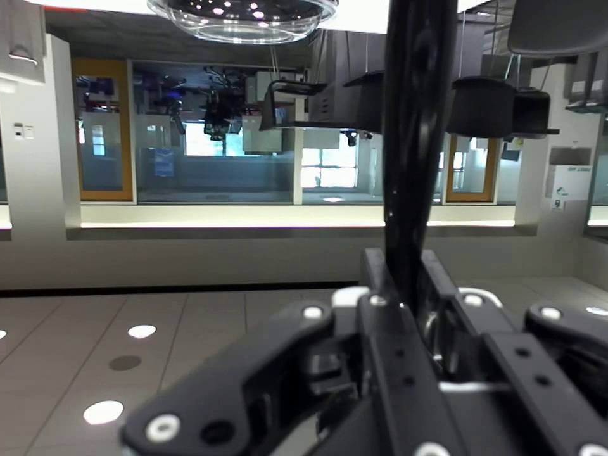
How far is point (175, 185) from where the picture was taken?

6.34 m

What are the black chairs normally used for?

They are normally used for sitting on.

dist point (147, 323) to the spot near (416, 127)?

4.28 m

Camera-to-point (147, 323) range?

4.09 m

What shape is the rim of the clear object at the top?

Round and curved

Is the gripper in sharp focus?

No, the gripper close to the camera looks somewhat blurry.

